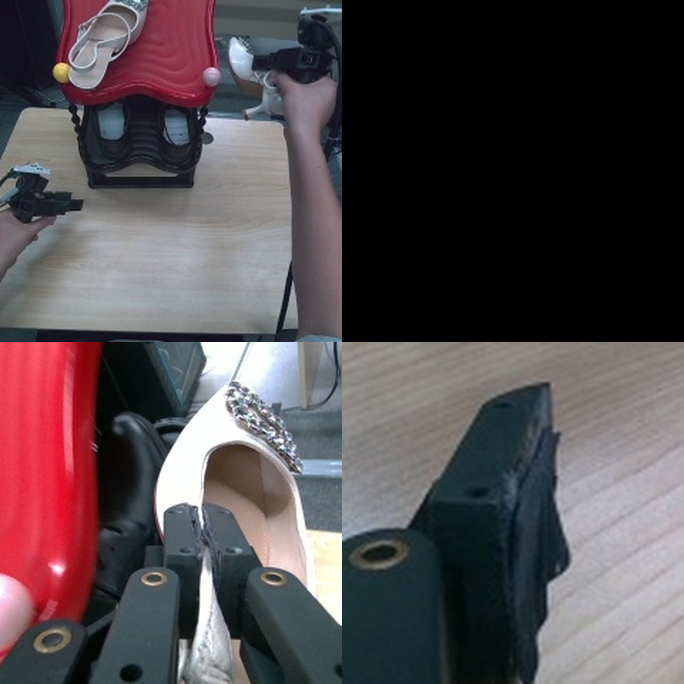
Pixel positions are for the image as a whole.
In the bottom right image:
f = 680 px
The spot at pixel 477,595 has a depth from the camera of 8 cm.
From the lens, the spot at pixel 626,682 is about 16 cm away.
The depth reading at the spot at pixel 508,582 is 8 cm.
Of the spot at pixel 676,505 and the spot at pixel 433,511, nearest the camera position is the spot at pixel 433,511.
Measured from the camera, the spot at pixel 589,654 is 16 cm away.
